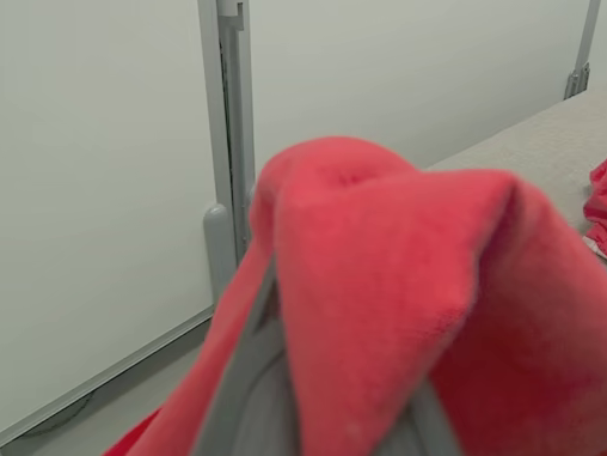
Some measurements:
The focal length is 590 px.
**Question:** Of point column 115, row 406 and point column 553, row 40, which has the smaller depth?
(A) point column 115, row 406 (B) point column 553, row 40
**Answer:** (A) point column 115, row 406

**Question:** How far back from the lens is point column 455, row 79?
(A) 266 mm (B) 132 mm (C) 1077 mm (D) 536 mm
**Answer:** (C) 1077 mm

**Question:** Point column 453, row 111 closer than 2600 mm to the lens?
(A) Yes (B) No
**Answer:** (A) Yes

**Question:** Out of point column 136, row 30 and point column 42, row 439, which one is the farther away?
(A) point column 136, row 30 (B) point column 42, row 439
**Answer:** (B) point column 42, row 439

**Question:** If I drew a straight line from point column 453, row 111 to point column 553, row 40, how long would it be?
(A) 149 mm (B) 232 mm (C) 360 mm
**Answer:** (C) 360 mm

**Question:** Can you tell how far point column 578, row 73 is from the camera?
(A) 2868 mm (B) 1406 mm (C) 984 mm (D) 2008 mm
**Answer:** (B) 1406 mm

**Question:** Tell me the distance between point column 115, row 406 and point column 136, row 30.
(A) 993 mm (B) 510 mm
**Answer:** (B) 510 mm

